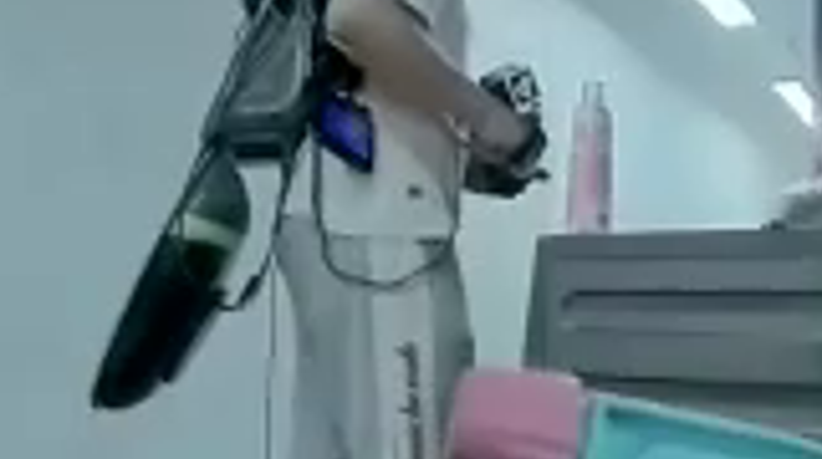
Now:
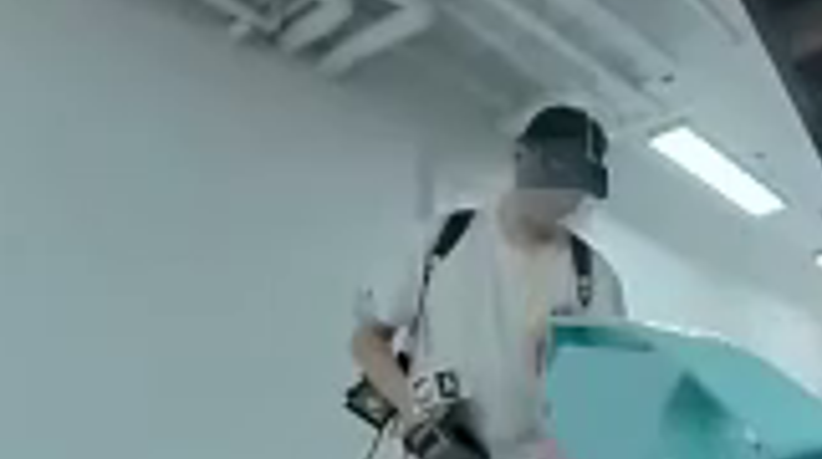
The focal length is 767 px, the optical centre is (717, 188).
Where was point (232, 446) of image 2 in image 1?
[130, 169]
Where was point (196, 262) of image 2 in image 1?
out of view
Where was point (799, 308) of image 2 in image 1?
[739, 128]
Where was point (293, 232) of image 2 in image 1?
out of view
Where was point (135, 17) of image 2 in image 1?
out of view
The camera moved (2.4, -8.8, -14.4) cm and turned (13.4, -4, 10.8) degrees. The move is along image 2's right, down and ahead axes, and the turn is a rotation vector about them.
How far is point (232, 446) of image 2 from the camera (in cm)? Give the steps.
Same point in image 1: (130, 169)
Lens distortion: too large to triangulate
Depth ≈ 167.0 cm
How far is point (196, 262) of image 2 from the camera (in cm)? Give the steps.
Same point in image 1: out of view, so can't triangulate
Depth ≈ 173.7 cm
